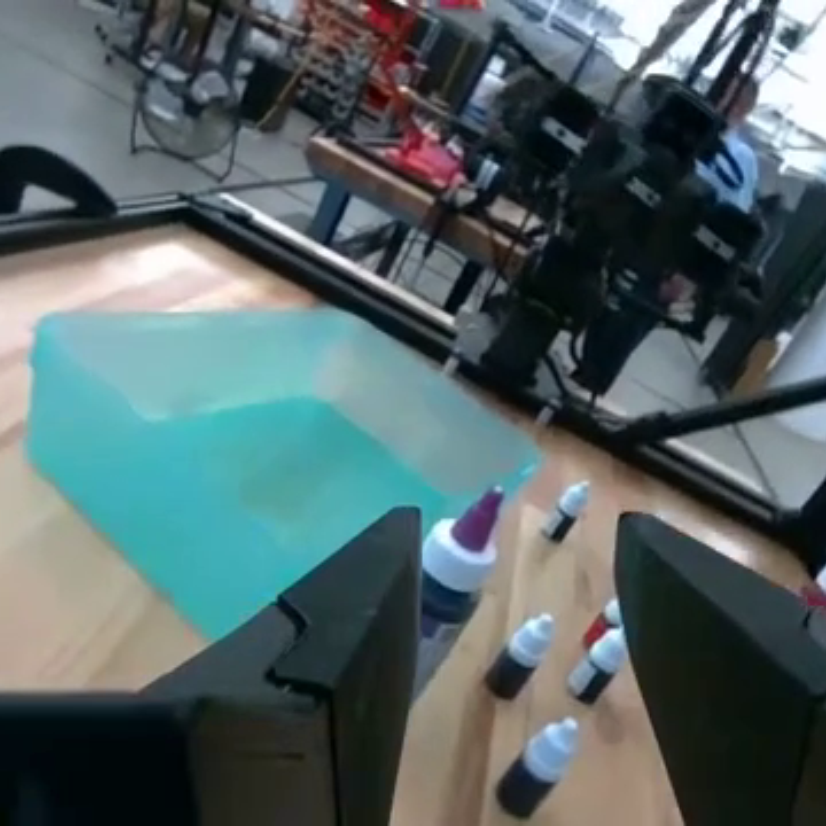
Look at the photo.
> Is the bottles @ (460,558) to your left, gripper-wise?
Yes.
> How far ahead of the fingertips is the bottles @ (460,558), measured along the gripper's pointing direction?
Around 5.7 in.
